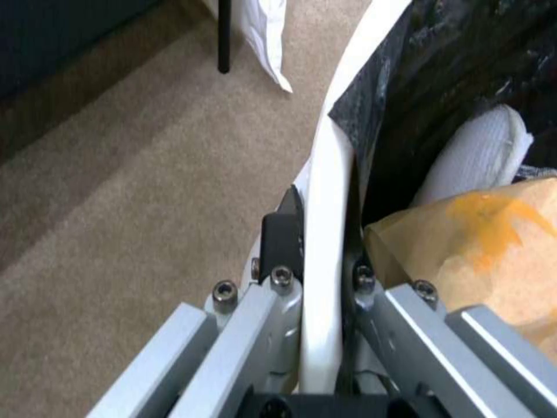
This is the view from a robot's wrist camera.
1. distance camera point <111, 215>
Point <111, 215> sits about 46.5 centimeters away.
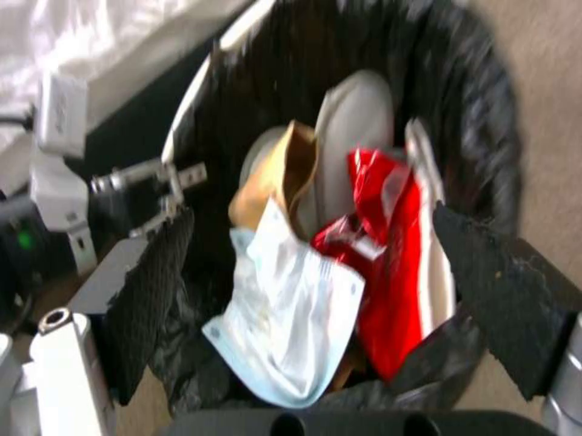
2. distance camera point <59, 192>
Point <59, 192> sits about 19.9 centimeters away.
